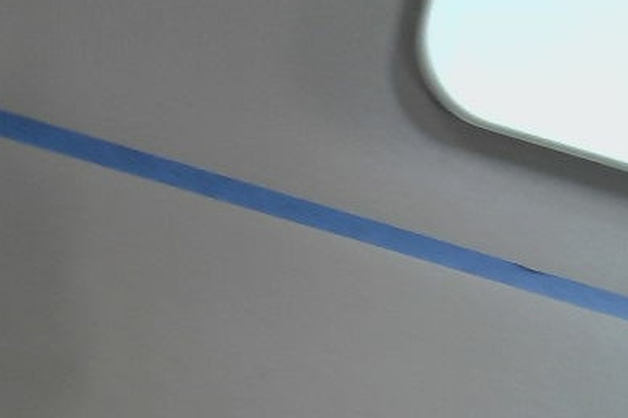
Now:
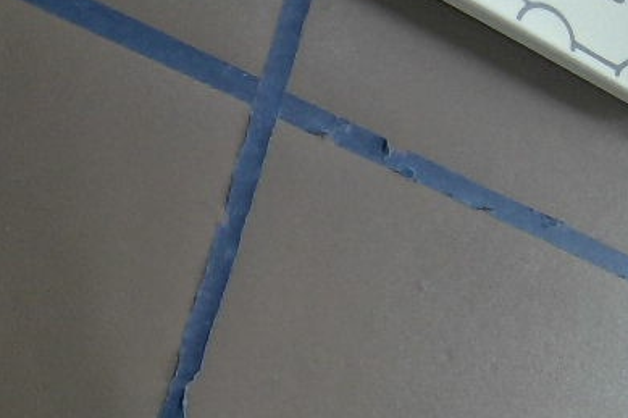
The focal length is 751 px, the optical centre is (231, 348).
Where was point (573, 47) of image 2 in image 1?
out of view
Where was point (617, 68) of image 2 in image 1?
out of view
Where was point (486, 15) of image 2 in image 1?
out of view
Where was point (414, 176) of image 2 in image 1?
out of view
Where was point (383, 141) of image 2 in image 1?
out of view
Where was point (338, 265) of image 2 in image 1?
out of view
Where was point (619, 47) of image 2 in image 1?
out of view
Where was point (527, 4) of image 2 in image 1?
out of view
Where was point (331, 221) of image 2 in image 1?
out of view
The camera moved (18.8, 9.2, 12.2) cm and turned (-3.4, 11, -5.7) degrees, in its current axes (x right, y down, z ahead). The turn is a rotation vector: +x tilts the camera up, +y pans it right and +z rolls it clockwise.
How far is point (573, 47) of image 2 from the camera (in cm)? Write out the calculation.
Same point in image 1: out of view, so can't triangulate
Depth ~ 30.5 cm
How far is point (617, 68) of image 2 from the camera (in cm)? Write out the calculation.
Same point in image 1: out of view, so can't triangulate
Depth ~ 31.4 cm
